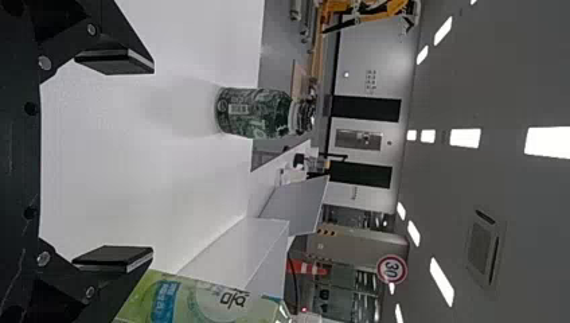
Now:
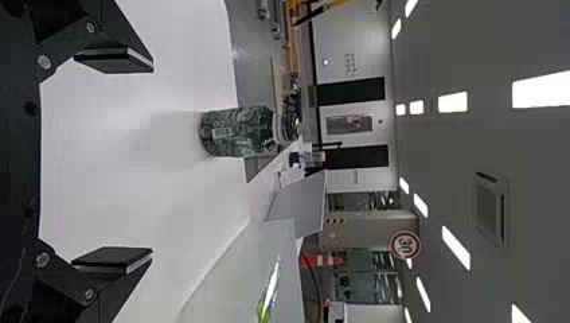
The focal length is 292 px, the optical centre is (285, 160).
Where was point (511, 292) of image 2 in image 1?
out of view
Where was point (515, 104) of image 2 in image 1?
[527, 149]
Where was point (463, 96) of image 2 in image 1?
[476, 132]
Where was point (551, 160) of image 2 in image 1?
[554, 212]
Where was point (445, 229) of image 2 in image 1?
[434, 261]
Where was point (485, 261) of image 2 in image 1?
[470, 301]
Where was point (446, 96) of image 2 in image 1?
[460, 129]
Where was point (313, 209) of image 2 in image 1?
[310, 210]
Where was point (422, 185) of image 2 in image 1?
[420, 213]
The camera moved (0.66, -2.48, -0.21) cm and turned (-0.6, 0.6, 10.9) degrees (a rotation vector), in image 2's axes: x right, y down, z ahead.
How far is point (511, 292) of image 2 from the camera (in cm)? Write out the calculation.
Match in image 1: out of view, so can't triangulate
Depth by eye: about 332.9 cm
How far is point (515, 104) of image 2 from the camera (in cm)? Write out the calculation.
Match in image 1: (527, 149)
Lens distortion: small
Corrected for the turn = (527, 149) rotated by (0.6, -0.6, -10.9) degrees = (516, 101)
Disparity in y = 101 - 104 = -3 px, too small to triangulate
Depth by eye: about 294.9 cm
